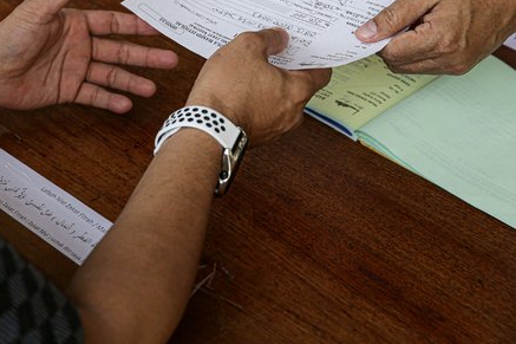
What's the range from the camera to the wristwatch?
99.3cm
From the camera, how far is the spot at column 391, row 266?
102.7cm
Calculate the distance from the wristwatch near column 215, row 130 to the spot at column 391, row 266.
17.9cm
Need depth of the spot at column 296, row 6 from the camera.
115.3cm
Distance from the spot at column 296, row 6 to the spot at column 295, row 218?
20.0cm
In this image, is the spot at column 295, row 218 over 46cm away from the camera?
yes
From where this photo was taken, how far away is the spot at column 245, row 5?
115.6cm
